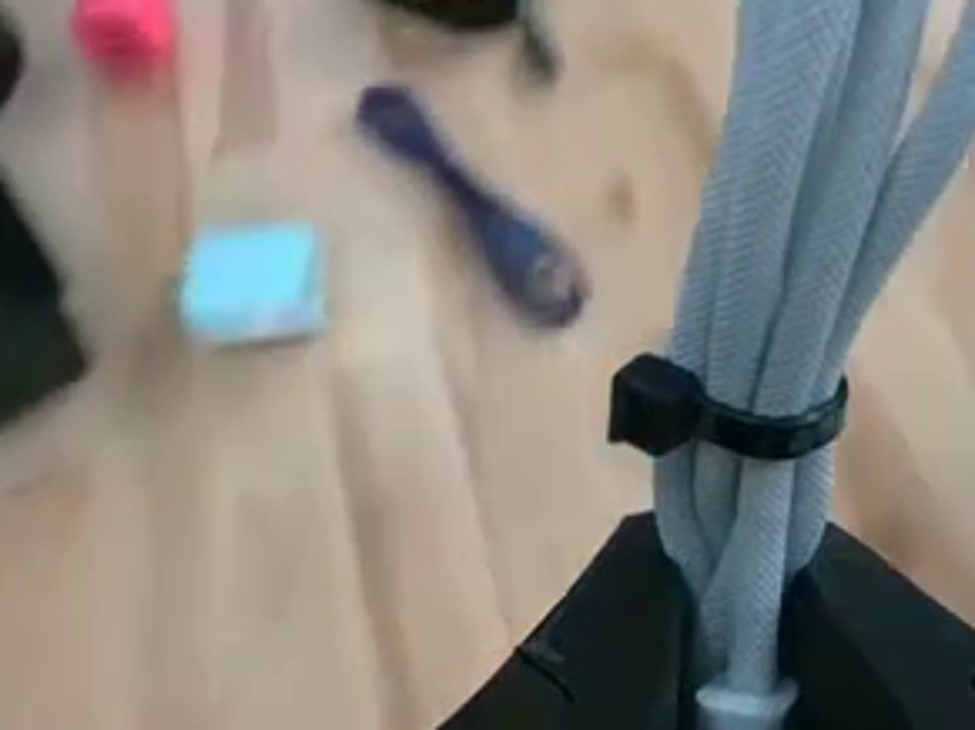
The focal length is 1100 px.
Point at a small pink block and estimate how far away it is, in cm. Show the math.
Pixel: (128, 5)
Endpoints: (75, 13), (175, 13)
Apparent size = 175 - 75 = 100 px
Real size ~ 4.2 cm
Distance = focal length * real size / apparent size = 1100 * 4.2 / 100 = 46.2 cm
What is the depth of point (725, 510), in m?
0.090
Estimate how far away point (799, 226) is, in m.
0.082
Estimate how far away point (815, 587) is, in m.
0.086
